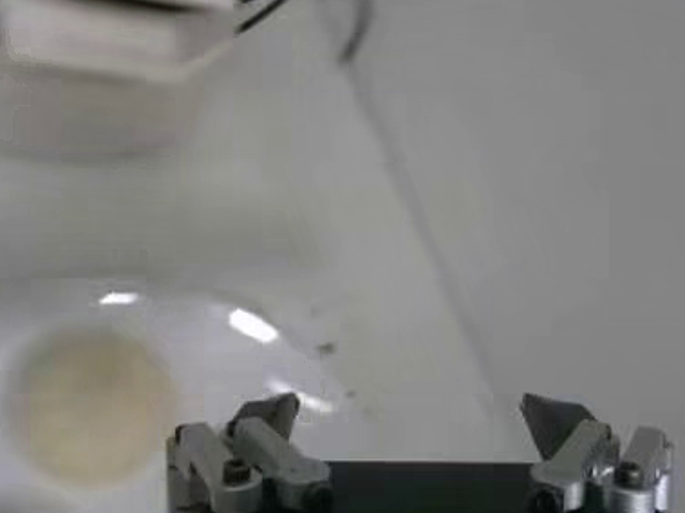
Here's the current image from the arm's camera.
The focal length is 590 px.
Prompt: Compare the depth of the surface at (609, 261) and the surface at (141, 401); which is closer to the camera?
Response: The surface at (141, 401).

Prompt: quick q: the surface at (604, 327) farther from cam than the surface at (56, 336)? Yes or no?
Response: Yes.

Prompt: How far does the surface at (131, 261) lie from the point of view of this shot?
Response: Approximately 40.5 cm.

